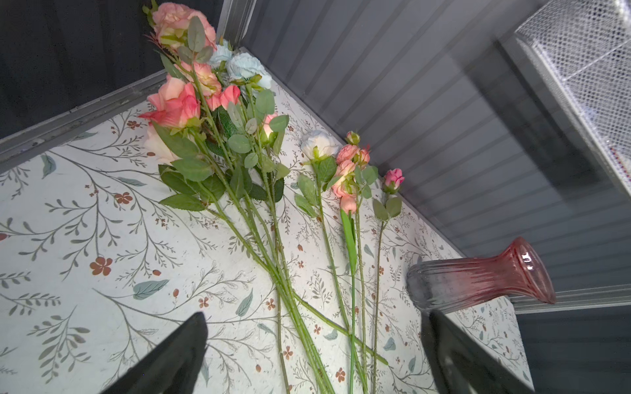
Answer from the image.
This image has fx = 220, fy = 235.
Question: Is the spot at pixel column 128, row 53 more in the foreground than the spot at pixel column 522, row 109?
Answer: yes

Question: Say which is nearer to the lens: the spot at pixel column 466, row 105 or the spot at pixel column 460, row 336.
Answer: the spot at pixel column 460, row 336

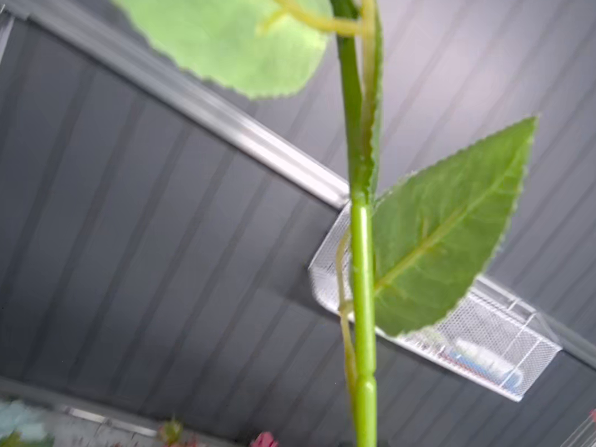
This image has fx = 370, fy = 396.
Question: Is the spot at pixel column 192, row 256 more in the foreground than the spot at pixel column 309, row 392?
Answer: yes

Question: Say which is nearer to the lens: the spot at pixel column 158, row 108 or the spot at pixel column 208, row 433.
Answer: the spot at pixel column 158, row 108

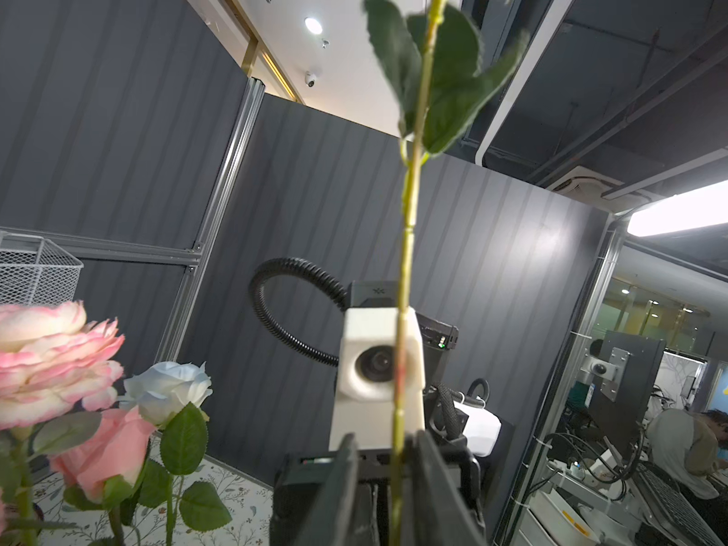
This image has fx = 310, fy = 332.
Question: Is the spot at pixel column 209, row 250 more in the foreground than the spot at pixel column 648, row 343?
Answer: no

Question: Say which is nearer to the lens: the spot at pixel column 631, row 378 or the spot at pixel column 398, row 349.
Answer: the spot at pixel column 398, row 349

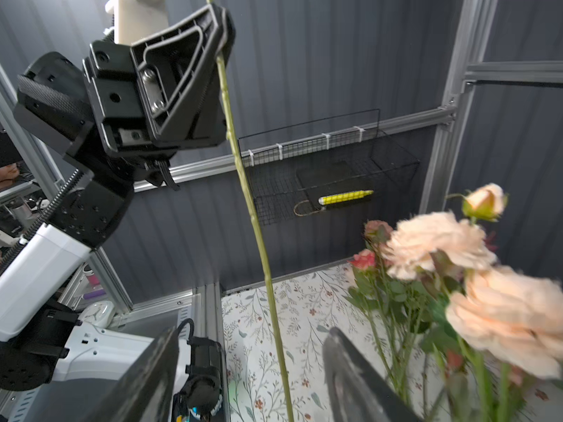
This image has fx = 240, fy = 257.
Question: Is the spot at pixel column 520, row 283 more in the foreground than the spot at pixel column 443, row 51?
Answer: yes

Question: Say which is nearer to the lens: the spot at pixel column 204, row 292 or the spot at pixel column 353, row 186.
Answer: the spot at pixel column 353, row 186

